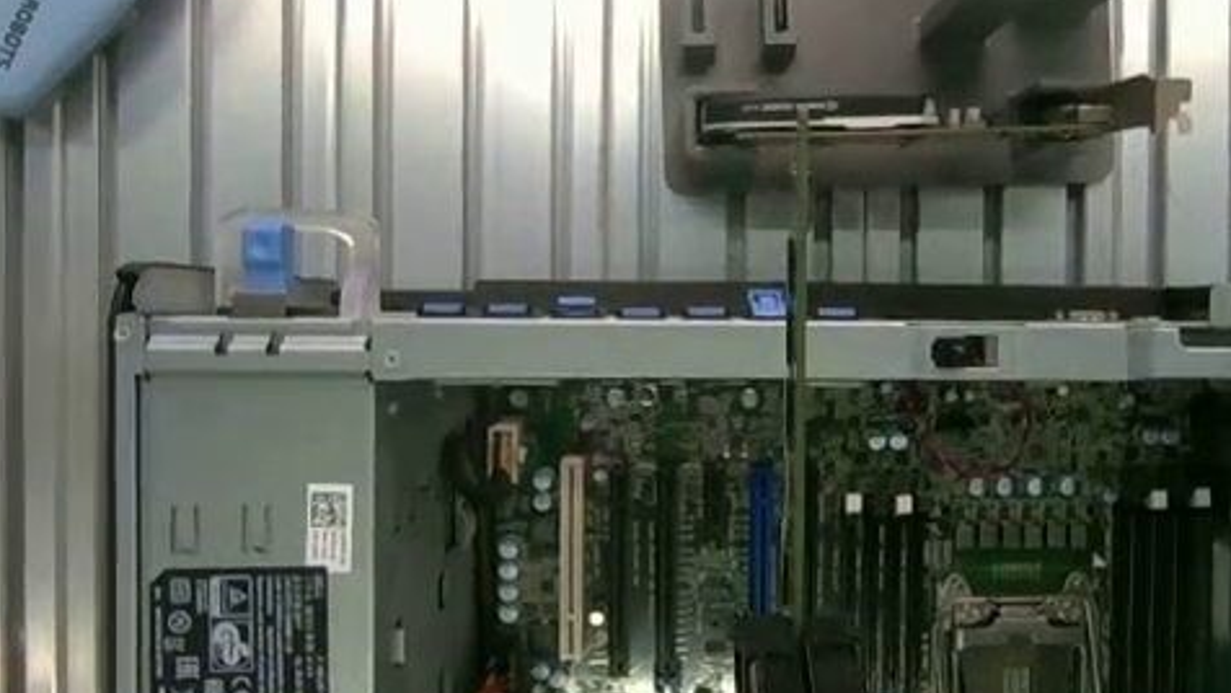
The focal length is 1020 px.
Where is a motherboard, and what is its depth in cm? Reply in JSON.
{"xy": [952, 533], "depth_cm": 45.6}
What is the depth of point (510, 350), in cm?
29.2
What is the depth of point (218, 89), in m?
0.446
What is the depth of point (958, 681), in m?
0.455
